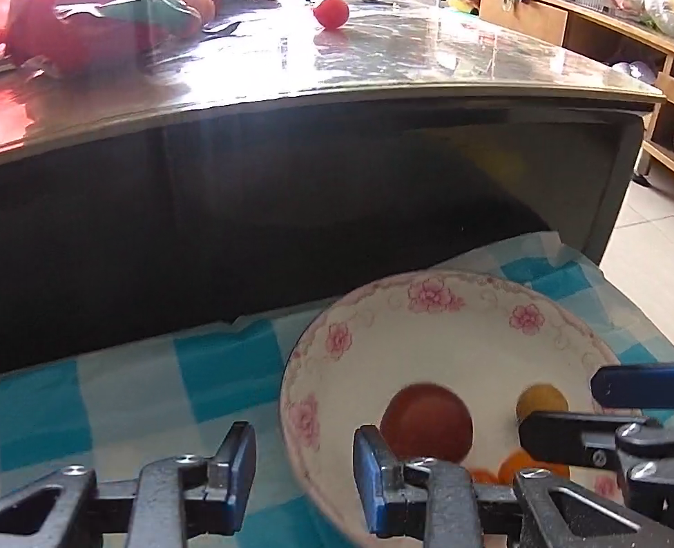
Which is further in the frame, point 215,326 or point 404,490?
point 215,326

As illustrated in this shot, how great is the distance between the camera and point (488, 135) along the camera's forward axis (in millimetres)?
286

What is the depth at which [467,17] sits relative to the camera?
49.8 centimetres

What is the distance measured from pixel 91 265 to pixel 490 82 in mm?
227

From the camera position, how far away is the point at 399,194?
0.947 ft

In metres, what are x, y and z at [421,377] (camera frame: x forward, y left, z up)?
(0.266, -0.045, -0.054)

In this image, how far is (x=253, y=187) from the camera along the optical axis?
0.24 m

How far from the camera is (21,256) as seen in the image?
0.21 meters

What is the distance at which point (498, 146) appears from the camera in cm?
29.6

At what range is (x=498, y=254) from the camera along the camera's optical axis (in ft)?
1.14

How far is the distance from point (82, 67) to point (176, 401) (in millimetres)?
189

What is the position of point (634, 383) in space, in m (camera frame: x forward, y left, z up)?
(0.178, -0.120, -0.041)

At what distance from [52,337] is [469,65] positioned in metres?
0.28

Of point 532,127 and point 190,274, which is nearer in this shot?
point 190,274

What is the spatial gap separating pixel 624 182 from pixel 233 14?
37.5 cm

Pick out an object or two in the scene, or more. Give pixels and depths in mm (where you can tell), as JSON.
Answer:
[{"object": "glossy table", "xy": [229, 70], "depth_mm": 249}, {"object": "white floral plate", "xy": [437, 312], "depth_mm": 292}, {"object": "small yellow fruit", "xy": [540, 400]}, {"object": "dark red fruit", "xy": [427, 421], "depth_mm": 211}, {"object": "blue checked cloth", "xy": [22, 410], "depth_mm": 230}]

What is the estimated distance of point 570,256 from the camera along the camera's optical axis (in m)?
0.36
